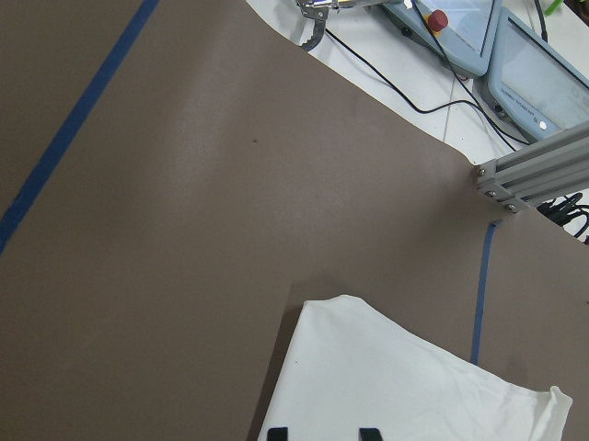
In the actual world, the spot at pixel 254,138 is how far from the spot at pixel 285,127?
Options: 25 cm | 3 cm | 7 cm | 13 cm
-> 3 cm
Between the spot at pixel 444,44 and the spot at pixel 254,138, which is nearer the lens?
Options: the spot at pixel 444,44 | the spot at pixel 254,138
-> the spot at pixel 254,138
Where along the depth axis is the spot at pixel 151,283, counting from the camera?
Options: 106 cm | 29 cm | 55 cm | 205 cm
-> 29 cm
So how far is the spot at pixel 121,204 from the spot at pixel 444,44?
Options: 108 cm | 56 cm
-> 56 cm
